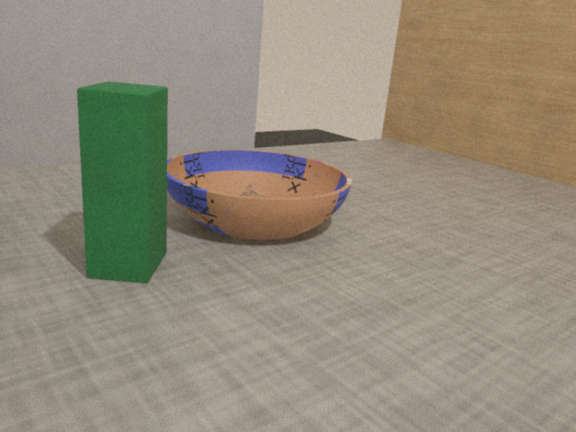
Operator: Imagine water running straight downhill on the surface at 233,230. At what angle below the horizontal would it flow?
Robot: ~43 degrees
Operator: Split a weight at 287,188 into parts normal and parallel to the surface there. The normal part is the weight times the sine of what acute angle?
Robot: ~44 degrees
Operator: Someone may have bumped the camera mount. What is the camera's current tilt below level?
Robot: ~19 degrees
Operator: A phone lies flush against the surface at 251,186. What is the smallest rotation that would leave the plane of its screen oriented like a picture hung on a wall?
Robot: ~47 degrees
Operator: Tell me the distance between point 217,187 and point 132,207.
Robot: ~150 millimetres
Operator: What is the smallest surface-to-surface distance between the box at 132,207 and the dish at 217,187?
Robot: ~20 millimetres
